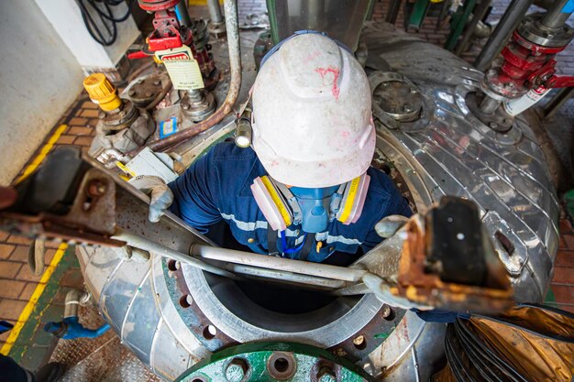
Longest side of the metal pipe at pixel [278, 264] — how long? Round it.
roughly 36 cm
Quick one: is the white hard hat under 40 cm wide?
yes
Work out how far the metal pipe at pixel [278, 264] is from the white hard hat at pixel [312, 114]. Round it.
roughly 32 cm
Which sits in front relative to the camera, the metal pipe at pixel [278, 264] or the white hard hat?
the white hard hat
